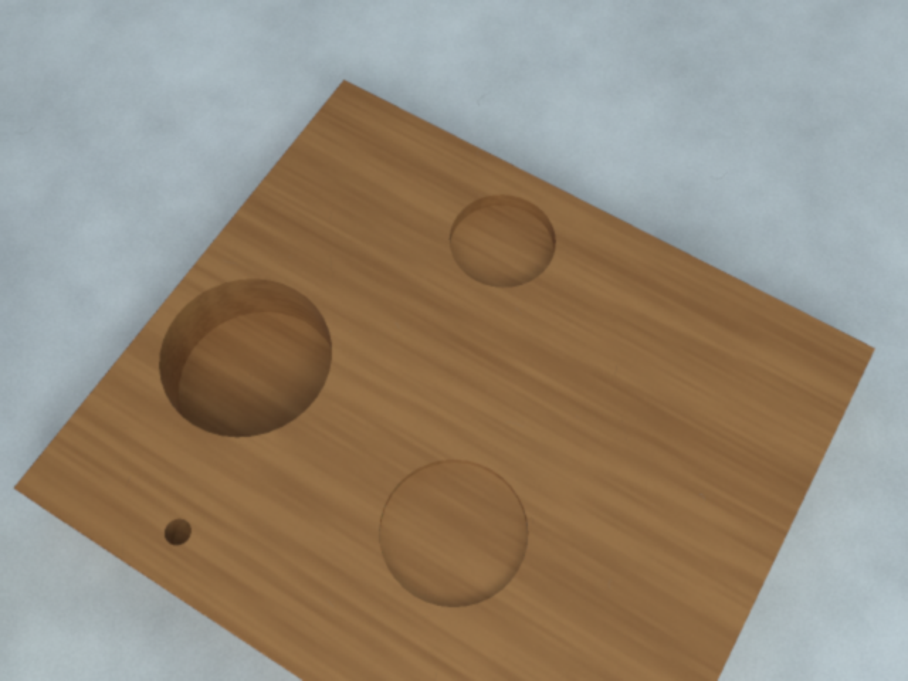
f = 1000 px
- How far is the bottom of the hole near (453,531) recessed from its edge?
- 0.3 cm
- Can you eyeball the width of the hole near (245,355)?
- 5.5 cm
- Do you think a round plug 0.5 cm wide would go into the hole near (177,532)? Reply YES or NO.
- YES
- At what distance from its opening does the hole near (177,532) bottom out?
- 1.0 cm
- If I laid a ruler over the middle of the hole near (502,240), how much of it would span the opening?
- 3.6 cm
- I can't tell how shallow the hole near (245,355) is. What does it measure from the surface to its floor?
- 2.5 cm
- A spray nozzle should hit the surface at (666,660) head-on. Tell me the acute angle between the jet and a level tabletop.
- 90°
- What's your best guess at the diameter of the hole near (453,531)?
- 4.4 cm
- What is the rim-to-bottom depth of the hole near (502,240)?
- 0.7 cm
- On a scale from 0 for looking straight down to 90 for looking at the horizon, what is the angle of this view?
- 24°
